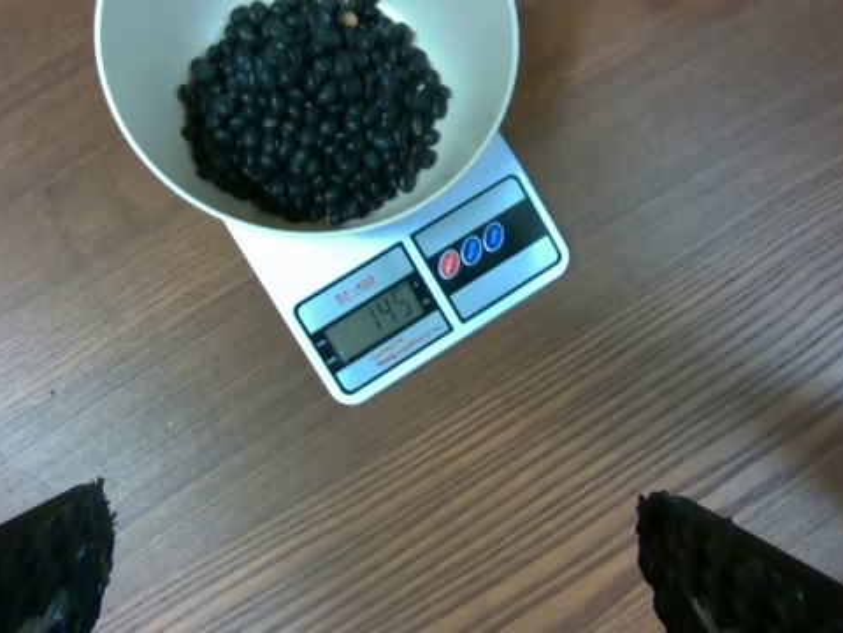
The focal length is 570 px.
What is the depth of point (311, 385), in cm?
31.8
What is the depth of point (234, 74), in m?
0.27
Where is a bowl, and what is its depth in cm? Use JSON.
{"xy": [151, 34], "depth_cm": 24.9}
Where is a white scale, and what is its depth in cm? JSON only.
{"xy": [385, 296], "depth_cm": 30.5}
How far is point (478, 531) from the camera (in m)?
0.32
